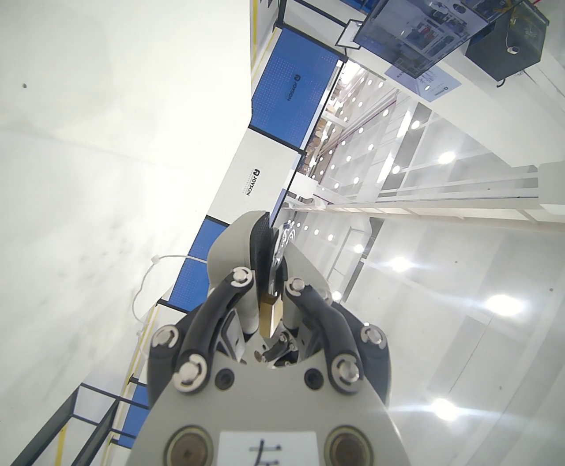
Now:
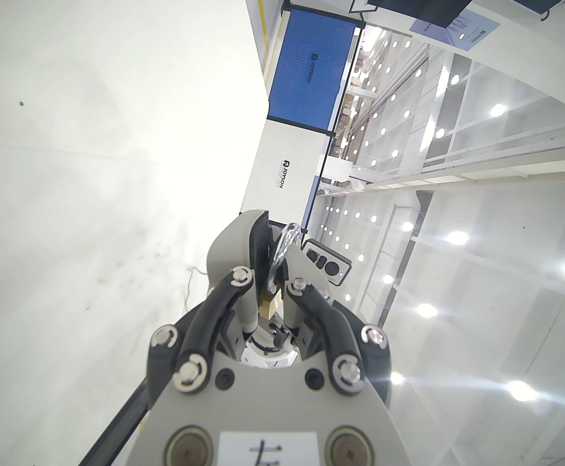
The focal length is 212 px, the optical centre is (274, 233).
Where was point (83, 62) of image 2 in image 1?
[94, 55]
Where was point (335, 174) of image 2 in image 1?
[301, 190]
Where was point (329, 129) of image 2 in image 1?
[301, 147]
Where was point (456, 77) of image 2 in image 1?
[417, 122]
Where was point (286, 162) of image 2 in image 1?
[256, 171]
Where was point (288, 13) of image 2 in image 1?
[279, 30]
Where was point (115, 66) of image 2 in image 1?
[123, 64]
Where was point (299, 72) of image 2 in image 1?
[281, 88]
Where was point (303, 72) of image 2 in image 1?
[285, 89]
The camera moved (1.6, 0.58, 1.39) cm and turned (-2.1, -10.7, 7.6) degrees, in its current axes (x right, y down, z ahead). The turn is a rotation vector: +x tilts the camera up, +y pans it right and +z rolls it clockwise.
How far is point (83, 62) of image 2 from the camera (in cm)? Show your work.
Same point in image 1: (94, 55)
Lens distortion: too large to triangulate
Estimated depth ≈ 10.7 cm
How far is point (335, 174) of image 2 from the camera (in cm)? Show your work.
Same point in image 1: (301, 190)
Lens distortion: small
With the camera's turn undone = (301, 190) rotated by (2.1, 10.7, -7.6) degrees = (336, 174)
Parallax in x = 336 - 335 = 1 px, too small to triangulate
Estimated depth ≈ 834.5 cm
